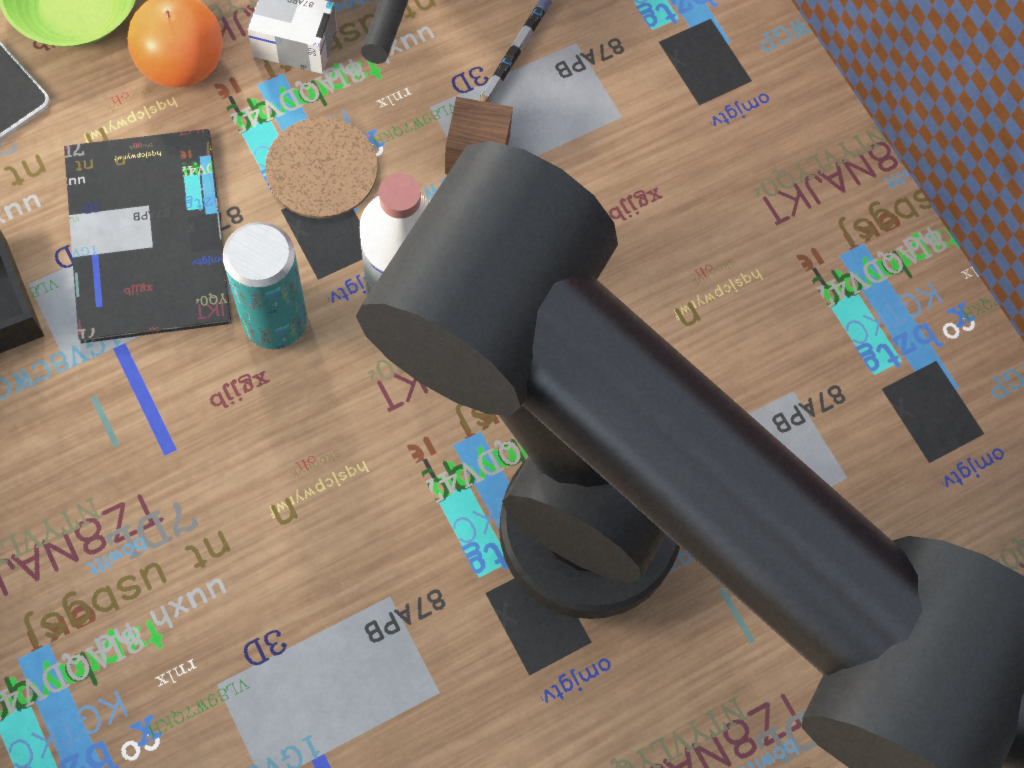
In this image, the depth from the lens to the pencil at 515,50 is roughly 1.36 meters.
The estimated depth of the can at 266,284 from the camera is 1.14 meters.
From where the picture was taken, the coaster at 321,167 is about 1.32 meters away.
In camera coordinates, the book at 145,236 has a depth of 1.28 meters.
